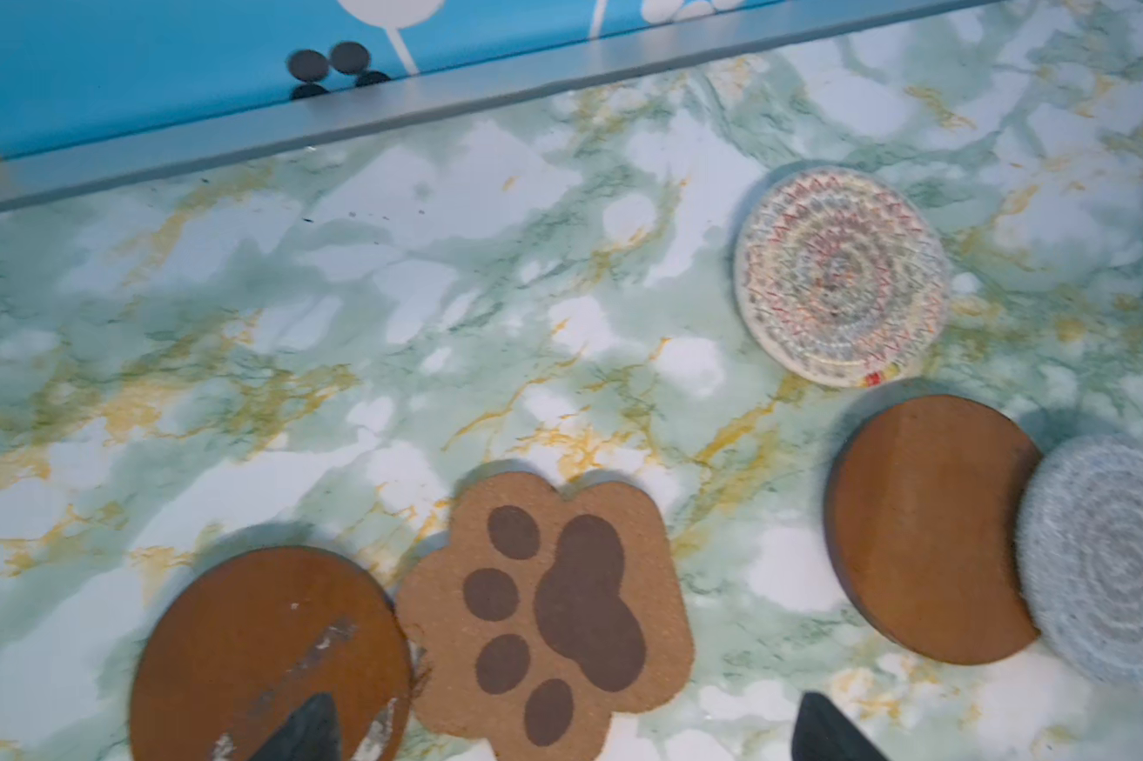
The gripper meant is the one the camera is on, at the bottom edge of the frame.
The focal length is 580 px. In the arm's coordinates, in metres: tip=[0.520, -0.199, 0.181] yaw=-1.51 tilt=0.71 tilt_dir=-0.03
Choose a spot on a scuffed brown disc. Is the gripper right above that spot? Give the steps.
Scuffed brown disc: pixel (935, 467)
Spot straight below the gripper: (524, 614)
Offset right in the image ~ 0.185 m
Offset up in the image ~ 0.059 m
Image right, in the arm's axes = (cos(yaw), sin(yaw)) = (cos(-1.51), sin(-1.51)) = (0.061, -0.998)
Image up, in the arm's axes = (-sin(yaw), cos(yaw)) = (0.998, 0.061)
Move = offset right * image right + offset up * image up = 0.185 * (0.061, -0.998) + 0.059 * (0.998, 0.061) = (0.070, -0.181) m
New position = tip + move = (0.520, -0.199) + (0.070, -0.181) = (0.590, -0.380) m
Length of the move = sqrt(0.070**2 + (-0.181)**2) = 0.194 m
Lined up (within 0.02 m)? 0.194 >= 0.02, so no
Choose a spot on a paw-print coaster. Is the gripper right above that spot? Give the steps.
Paw-print coaster: pixel (546, 619)
Spot straight below the gripper: (524, 614)
Offset right in the image ~ 0.010 m
Offset up in the image ~ -0.003 m
Image right, in the arm's axes = (cos(yaw), sin(yaw)) = (cos(-1.51), sin(-1.51)) = (0.061, -0.998)
Image up, in the arm's axes = (-sin(yaw), cos(yaw)) = (0.998, 0.061)
Move = offset right * image right + offset up * image up = 0.010 * (0.061, -0.998) + (-0.003) * (0.998, 0.061) = (-0.002, -0.010) m
New position = tip + move = (0.520, -0.199) + (-0.002, -0.010) = (0.518, -0.209) m
Length of the move = sqrt((-0.002)**2 + (-0.010)**2) = 0.010 m
Lined up (within 0.02 m)? 0.010 < 0.02, so yes
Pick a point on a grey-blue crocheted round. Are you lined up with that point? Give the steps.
Grey-blue crocheted round: pixel (1120, 554)
Spot straight below the gripper: (524, 614)
Offset right in the image ~ 0.265 m
Offset up in the image ~ 0.022 m
Image right, in the arm's axes = (cos(yaw), sin(yaw)) = (cos(-1.51), sin(-1.51)) = (0.061, -0.998)
Image up, in the arm's axes = (-sin(yaw), cos(yaw)) = (0.998, 0.061)
Move = offset right * image right + offset up * image up = 0.265 * (0.061, -0.998) + 0.022 * (0.998, 0.061) = (0.038, -0.263) m
New position = tip + move = (0.520, -0.199) + (0.038, -0.263) = (0.558, -0.462) m
Length of the move = sqrt(0.038**2 + (-0.263)**2) = 0.266 m
Lined up (within 0.02 m)? 0.266 >= 0.02, so no
